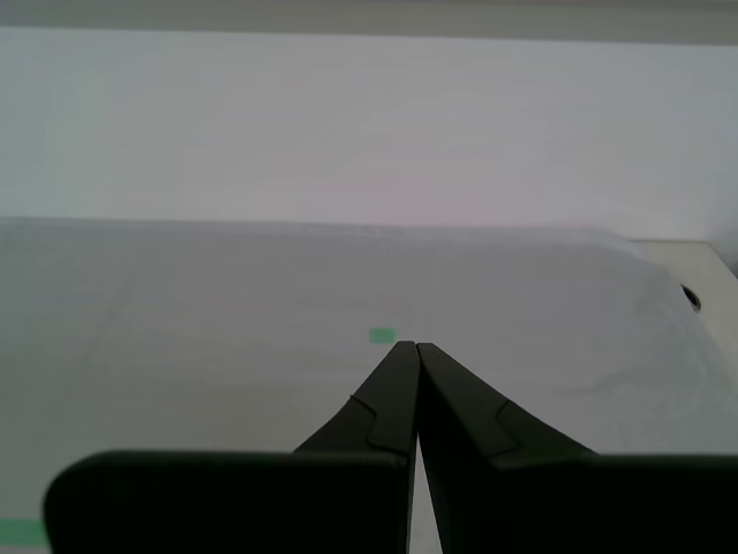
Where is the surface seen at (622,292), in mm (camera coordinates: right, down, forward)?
(295, 15, 533)

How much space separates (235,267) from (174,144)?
15.7 cm

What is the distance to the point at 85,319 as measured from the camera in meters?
0.488

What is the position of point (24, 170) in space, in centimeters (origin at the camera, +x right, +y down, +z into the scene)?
(-42.8, -13.4, 53.7)

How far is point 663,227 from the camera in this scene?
0.585 meters

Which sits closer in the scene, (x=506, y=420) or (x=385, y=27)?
(x=506, y=420)

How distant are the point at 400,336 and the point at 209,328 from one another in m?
0.208

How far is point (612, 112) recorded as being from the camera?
0.477m

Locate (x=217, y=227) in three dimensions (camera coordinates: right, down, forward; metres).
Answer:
(-0.213, -0.070, 0.596)

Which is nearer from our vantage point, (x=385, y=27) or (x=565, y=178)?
(x=385, y=27)

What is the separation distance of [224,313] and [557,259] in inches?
16.32

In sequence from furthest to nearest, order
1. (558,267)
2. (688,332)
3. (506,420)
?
(558,267) > (688,332) > (506,420)

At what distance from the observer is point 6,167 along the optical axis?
1.754 feet

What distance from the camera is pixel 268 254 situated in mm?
570

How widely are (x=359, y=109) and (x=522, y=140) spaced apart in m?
0.187

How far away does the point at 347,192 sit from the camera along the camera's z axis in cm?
56.2

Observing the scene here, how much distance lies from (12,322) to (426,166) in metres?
0.497

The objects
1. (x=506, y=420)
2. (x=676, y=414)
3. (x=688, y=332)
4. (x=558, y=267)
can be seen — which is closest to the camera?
(x=506, y=420)

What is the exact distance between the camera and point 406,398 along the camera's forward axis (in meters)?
0.075

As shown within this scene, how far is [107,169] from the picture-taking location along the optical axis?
53.4 centimetres

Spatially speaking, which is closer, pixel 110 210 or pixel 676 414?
pixel 676 414

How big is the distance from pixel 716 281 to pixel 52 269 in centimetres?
82.3

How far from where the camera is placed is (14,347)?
18.14 inches
